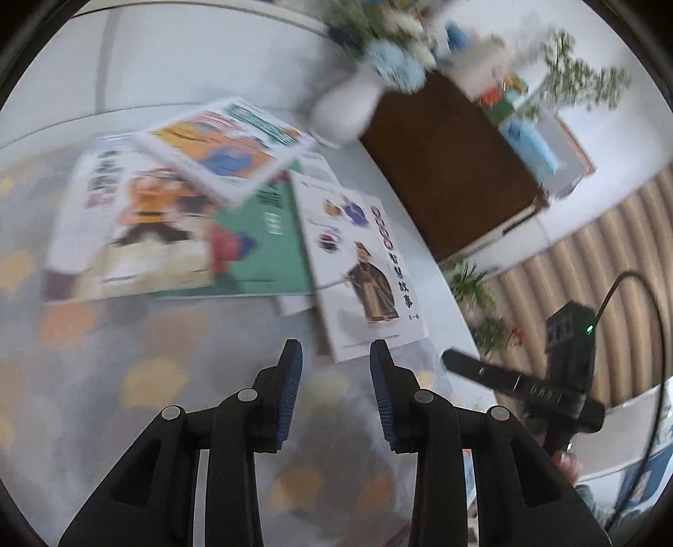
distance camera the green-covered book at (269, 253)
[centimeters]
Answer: Its depth is about 25.4 cm.
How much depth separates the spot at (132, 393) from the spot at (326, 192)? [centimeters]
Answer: The spot at (326, 192) is 20.0 cm farther back.
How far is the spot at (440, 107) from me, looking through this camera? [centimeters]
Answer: That's 35.0 cm.
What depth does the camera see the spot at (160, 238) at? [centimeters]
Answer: That's 19.4 cm.
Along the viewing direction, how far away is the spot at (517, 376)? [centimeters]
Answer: It's roughly 15.5 cm from the lens.
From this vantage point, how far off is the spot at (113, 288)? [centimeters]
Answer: The spot at (113, 288) sits about 15.8 cm away.
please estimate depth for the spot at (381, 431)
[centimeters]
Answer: Roughly 24.7 cm from the viewpoint.
